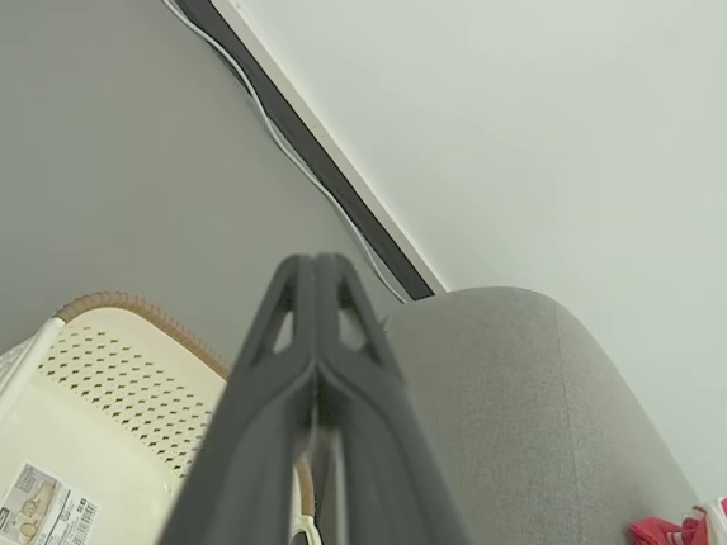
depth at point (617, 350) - 111.9 cm
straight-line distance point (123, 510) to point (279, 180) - 49.0 cm
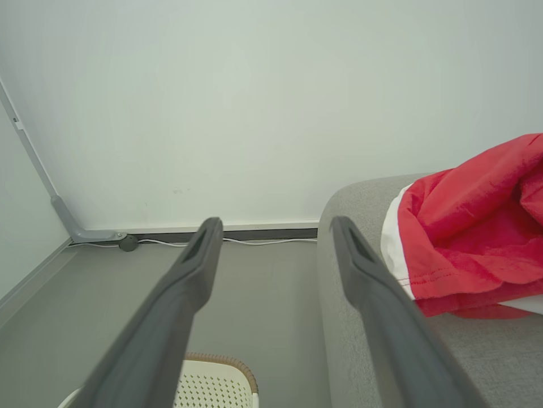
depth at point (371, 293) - 7.6 cm
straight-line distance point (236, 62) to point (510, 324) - 69.2 cm
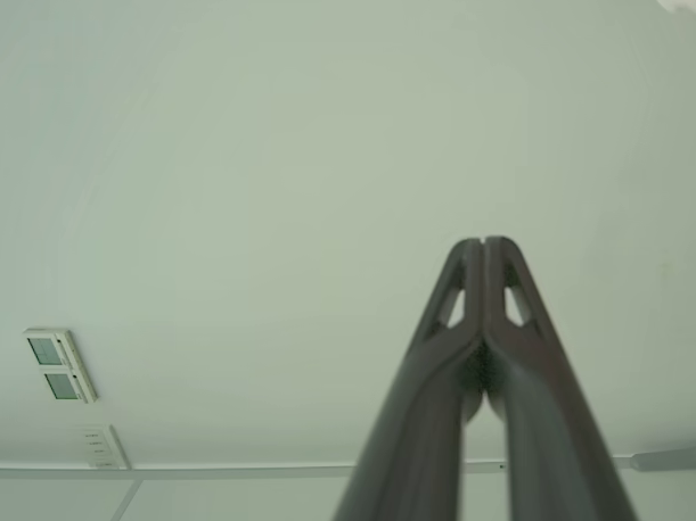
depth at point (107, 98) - 79.6 cm
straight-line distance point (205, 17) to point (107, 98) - 17.6 cm
